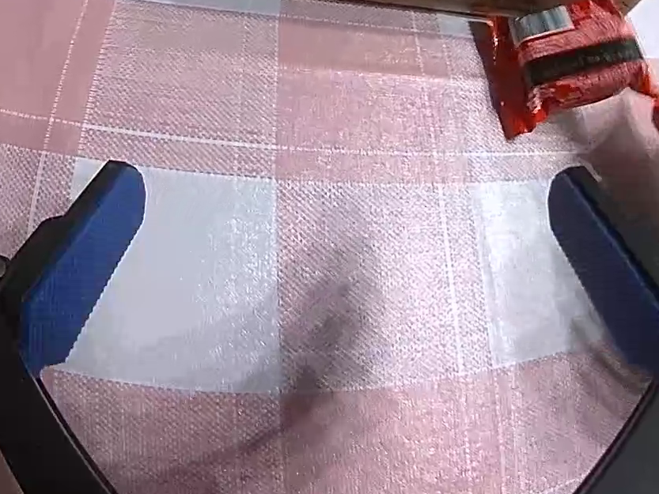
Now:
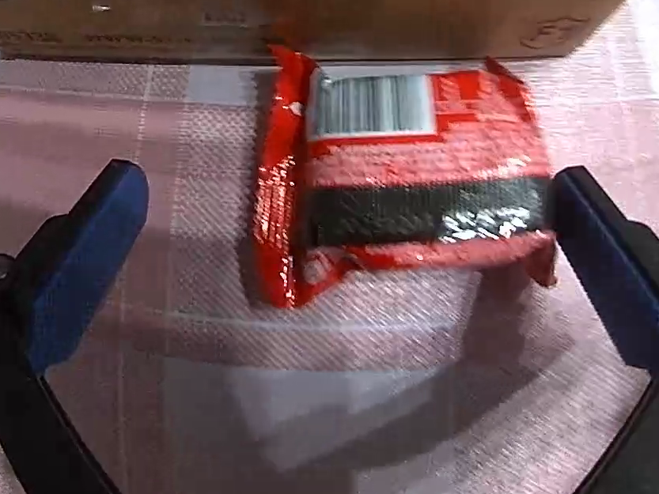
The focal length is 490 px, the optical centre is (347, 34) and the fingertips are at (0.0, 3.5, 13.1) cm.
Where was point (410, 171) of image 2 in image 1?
[567, 44]
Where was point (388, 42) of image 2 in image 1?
[540, 3]
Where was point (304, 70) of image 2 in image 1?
[500, 20]
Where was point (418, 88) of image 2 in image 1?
[561, 11]
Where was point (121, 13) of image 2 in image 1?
out of view
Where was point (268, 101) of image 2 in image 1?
[486, 36]
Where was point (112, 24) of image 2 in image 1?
out of view
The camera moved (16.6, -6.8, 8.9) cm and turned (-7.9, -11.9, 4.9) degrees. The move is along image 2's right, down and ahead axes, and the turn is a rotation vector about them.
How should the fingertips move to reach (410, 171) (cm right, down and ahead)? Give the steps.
In image 1: (567, 44)
Lens distortion: too large to triangulate
Estimated depth ≈ 12.4 cm
Right of the camera = (x − centre x) × depth / focal length = (410 − 347) × 12.4 / 490 = 1.6 cm
Down from the camera = (y − centre y) × depth / focal length = (171 − 34) × 12.4 / 490 = 3.5 cm
Offset = (right, down, depth) − fingertips = (1.6, 3.5, 12.4) − (0.0, 3.5, 13.1) = (1.6, 0.0, -0.7) cm
If I closed now, would that point be between the fingertips? yes
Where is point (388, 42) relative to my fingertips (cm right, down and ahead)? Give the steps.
In image 1: (540, 3)
Lens distortion: too large to triangulate
Estimated depth ≈ 15.5 cm
Right of the camera = (x − centre x) × depth / focal length = (388 − 347) × 15.5 / 490 = 1.3 cm
Down from the camera = (y − centre y) × depth / focal length = (42 − 34) × 15.5 / 490 = 0.3 cm
Offset = (right, down, depth) − fingertips = (1.3, 0.3, 15.5) − (0.0, 3.5, 13.1) = (1.3, -3.2, 2.4) cm
If I closed now, would that point be between the fingertips? no
